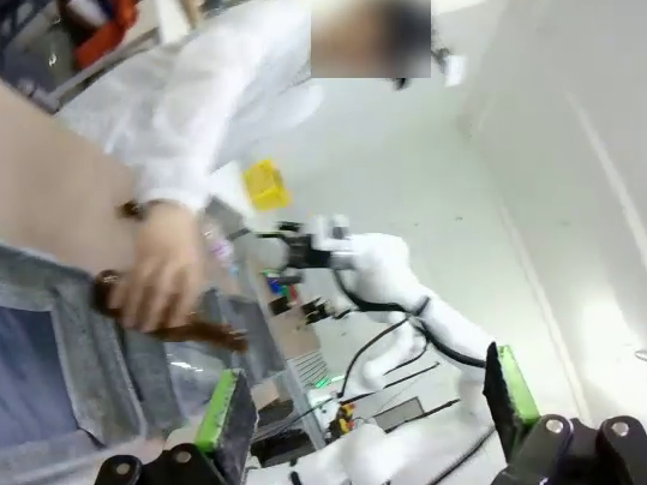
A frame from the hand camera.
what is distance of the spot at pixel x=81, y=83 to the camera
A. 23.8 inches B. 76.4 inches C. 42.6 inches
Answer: B. 76.4 inches
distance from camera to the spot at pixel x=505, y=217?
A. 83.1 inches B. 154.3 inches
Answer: B. 154.3 inches
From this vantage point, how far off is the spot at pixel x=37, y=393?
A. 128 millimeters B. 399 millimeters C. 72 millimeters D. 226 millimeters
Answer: B. 399 millimeters
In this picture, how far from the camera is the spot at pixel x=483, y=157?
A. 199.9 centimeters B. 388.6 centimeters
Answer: B. 388.6 centimeters
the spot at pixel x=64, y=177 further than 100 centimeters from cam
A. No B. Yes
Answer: A. No
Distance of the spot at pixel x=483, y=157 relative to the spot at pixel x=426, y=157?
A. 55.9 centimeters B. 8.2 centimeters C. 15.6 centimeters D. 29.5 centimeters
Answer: A. 55.9 centimeters
